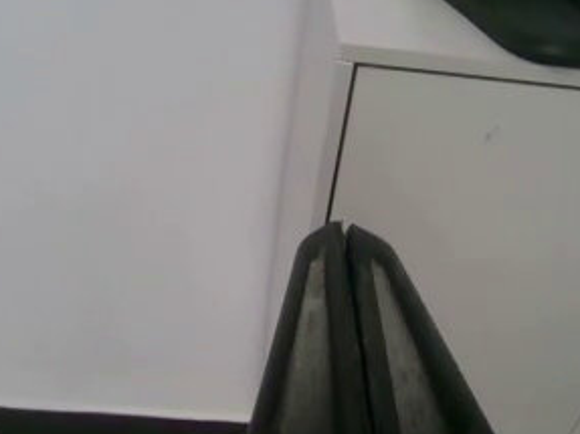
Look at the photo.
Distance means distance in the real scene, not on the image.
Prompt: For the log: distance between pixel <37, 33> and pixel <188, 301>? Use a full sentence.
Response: The vector from pixel <37, 33> to pixel <188, 301> has a length of 29.3 cm.

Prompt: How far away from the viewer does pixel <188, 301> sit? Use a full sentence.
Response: Pixel <188, 301> has a depth from the camera of 67.6 cm.

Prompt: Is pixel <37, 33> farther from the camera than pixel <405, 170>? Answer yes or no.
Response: Yes.

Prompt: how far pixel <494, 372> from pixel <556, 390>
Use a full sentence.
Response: In the real scene, pixel <494, 372> and pixel <556, 390> are separated by 5.4 cm, point to point.

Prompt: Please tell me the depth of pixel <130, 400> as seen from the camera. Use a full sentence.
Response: Pixel <130, 400> has a depth from the camera of 76.0 cm.

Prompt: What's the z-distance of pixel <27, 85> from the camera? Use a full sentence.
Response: The distance from the camera to pixel <27, 85> comes out to 54.5 cm.

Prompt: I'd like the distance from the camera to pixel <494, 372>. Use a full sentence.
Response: The camera sees pixel <494, 372> at a depth of 41.7 cm.

